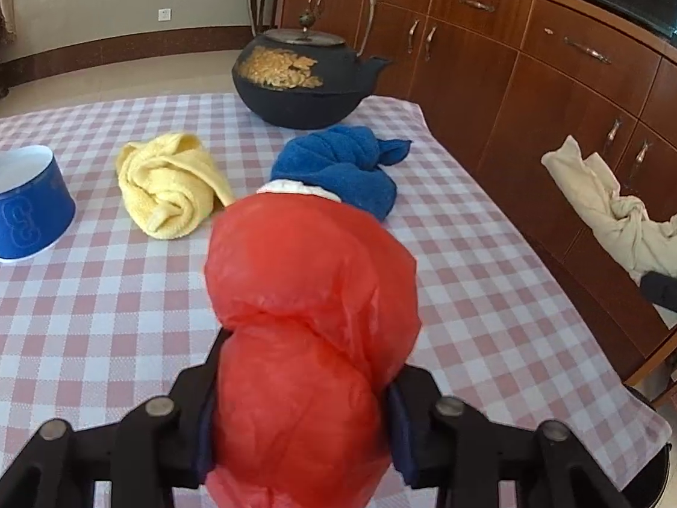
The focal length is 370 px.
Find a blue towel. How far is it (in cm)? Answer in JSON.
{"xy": [344, 169], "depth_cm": 25.0}
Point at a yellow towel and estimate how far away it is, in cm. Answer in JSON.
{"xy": [168, 188], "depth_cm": 22.4}
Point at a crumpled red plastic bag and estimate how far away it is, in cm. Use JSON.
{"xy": [313, 313], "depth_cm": 9.1}
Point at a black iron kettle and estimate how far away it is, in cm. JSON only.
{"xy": [300, 79], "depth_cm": 31.9}
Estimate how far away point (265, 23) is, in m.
2.163
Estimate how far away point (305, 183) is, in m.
0.239
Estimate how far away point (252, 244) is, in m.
0.099
